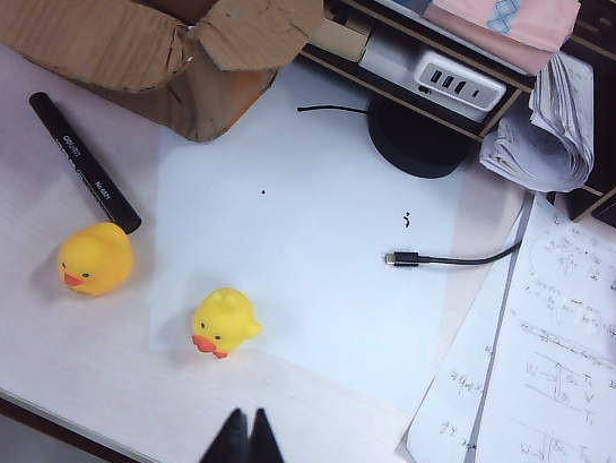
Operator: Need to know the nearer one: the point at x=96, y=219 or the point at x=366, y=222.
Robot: The point at x=96, y=219.
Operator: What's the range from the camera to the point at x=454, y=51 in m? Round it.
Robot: 0.42 metres.
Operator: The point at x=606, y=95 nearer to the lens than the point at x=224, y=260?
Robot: No.
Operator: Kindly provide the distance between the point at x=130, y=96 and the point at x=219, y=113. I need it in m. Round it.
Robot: 0.08 metres.
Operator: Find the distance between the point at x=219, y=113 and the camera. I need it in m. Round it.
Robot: 0.40 metres.
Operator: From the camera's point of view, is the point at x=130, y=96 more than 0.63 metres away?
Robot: No.
